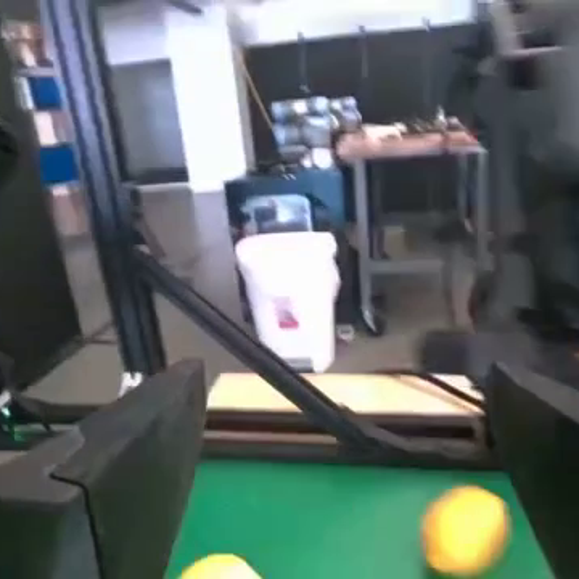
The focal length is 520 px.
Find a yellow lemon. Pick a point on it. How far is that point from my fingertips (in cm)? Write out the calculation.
Where the fingertips would meet: pixel (351, 380), depth ~ 10.9 cm
Yellow lemon: pixel (467, 523), depth ~ 38.2 cm
Forward = object depth - fingertip depth = 38.2 - 10.9 = 27.3 cm
Right of the fingertips ~ 11.2 cm
Down from the fingertips ~ 15.2 cm
Total distance = sqrt(forward**2 + right**2 + down**2) = sqrt(27.3**2 + 11.2**2 + 15.2**2) = 33.2 cm
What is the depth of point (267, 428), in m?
0.580
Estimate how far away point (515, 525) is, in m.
0.433
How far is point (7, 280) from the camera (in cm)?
251.0
